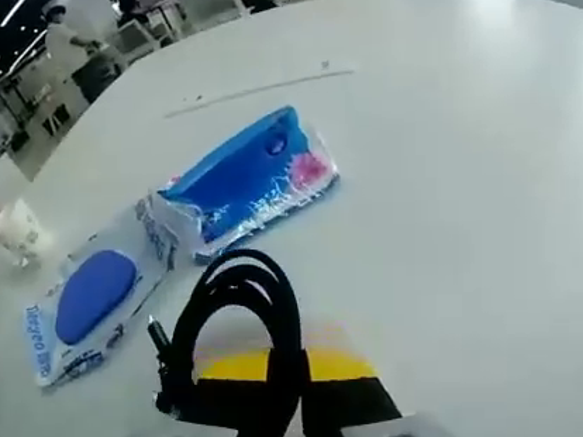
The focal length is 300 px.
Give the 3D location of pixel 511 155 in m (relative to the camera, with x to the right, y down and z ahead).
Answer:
(0.187, -0.054, 0.199)

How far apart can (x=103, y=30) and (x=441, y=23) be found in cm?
381.3

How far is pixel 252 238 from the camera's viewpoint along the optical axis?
0.222 metres

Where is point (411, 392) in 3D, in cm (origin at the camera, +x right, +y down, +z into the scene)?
(6.3, 9.0, 12.7)

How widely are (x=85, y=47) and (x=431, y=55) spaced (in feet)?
11.760

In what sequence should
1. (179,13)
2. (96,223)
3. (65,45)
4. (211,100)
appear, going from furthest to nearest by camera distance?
(179,13), (65,45), (211,100), (96,223)

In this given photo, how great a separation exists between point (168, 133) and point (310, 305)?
326 mm

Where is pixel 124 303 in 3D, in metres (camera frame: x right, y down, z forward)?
(-0.138, 0.071, 0.213)

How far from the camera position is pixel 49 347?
7.68 inches

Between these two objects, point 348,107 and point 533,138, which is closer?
point 533,138

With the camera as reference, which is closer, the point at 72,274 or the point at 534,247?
the point at 534,247

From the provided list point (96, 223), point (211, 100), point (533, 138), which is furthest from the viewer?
point (211, 100)

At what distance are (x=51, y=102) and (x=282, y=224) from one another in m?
5.050

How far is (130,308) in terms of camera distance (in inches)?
8.26

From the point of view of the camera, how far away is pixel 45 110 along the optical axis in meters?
3.269

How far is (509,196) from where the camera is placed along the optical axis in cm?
17.8

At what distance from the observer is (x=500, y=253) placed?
15.7cm

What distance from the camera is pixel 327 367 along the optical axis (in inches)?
3.81

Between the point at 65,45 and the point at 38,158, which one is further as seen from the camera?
the point at 38,158

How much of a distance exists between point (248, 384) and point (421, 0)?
2.654ft

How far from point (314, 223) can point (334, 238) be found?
21 millimetres

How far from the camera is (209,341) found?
17.8cm

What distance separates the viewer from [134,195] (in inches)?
12.18
